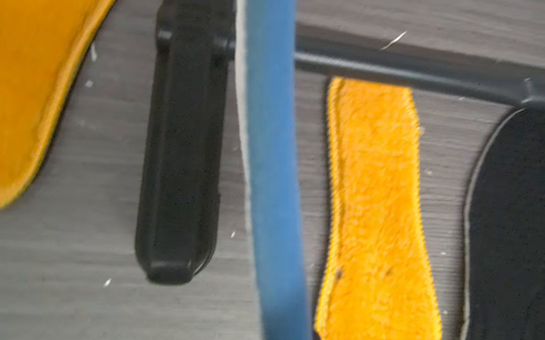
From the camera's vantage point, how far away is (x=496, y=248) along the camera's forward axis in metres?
0.21

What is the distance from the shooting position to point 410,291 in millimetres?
205

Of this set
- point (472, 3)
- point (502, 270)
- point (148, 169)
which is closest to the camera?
point (148, 169)

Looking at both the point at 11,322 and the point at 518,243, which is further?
the point at 518,243

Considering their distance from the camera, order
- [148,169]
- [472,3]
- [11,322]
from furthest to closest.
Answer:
[472,3]
[11,322]
[148,169]

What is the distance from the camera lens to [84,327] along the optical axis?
18.6 cm

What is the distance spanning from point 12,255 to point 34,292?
21 millimetres

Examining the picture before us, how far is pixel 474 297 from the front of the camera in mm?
210

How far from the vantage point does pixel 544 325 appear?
220 mm

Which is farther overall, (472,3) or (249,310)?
(472,3)

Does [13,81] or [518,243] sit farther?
[518,243]

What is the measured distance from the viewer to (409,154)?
21.5 centimetres

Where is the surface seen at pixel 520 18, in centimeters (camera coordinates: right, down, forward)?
(18.0, -10.3, 24.4)

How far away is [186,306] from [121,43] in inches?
5.60

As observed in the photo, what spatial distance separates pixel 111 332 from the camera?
187mm

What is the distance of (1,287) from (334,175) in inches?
7.07

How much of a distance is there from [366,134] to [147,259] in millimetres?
136

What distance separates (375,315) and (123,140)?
170mm

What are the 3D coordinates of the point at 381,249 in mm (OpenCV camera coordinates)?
(65, 43, 206)

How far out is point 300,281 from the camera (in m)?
0.06

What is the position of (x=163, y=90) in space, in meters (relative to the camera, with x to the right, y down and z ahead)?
(-0.050, -0.035, 0.164)

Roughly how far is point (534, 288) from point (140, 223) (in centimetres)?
23.5

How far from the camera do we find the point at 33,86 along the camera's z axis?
0.19 m
